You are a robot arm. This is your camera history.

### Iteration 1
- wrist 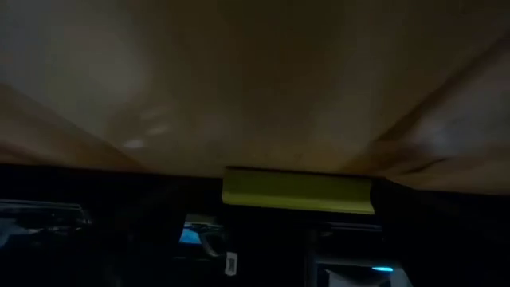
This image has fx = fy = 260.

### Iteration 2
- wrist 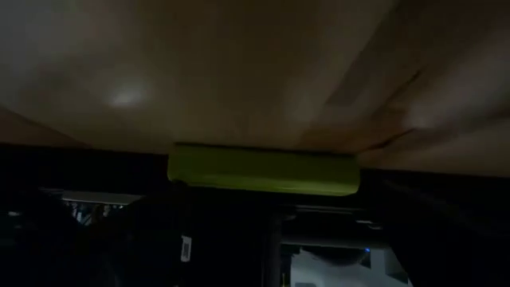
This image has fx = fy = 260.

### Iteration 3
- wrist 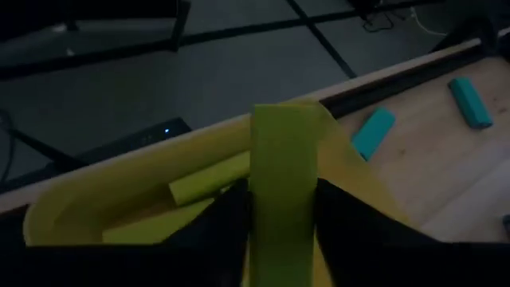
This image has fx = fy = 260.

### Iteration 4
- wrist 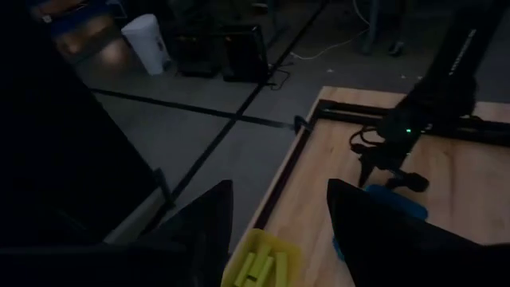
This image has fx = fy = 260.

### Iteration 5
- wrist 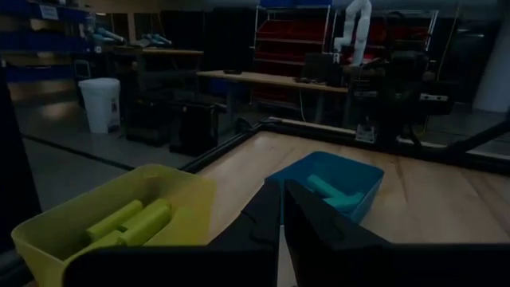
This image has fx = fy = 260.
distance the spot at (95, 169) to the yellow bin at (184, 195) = 234.9 cm
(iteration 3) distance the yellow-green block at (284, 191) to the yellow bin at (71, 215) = 11.3 cm
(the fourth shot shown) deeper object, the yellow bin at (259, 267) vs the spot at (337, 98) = the spot at (337, 98)
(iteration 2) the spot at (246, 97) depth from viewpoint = 6.4 cm
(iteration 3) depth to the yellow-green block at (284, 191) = 9.6 cm
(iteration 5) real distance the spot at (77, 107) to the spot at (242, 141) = 463.2 cm
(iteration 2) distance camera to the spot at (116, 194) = 12.9 cm
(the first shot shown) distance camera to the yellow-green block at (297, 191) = 10.8 cm
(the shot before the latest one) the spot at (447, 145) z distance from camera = 70.5 cm
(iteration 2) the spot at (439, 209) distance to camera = 7.4 cm
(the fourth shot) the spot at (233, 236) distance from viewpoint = 157.1 cm
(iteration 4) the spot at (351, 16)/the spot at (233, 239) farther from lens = the spot at (351, 16)
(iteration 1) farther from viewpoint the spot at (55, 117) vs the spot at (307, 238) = the spot at (307, 238)
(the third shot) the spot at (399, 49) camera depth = 194.9 cm
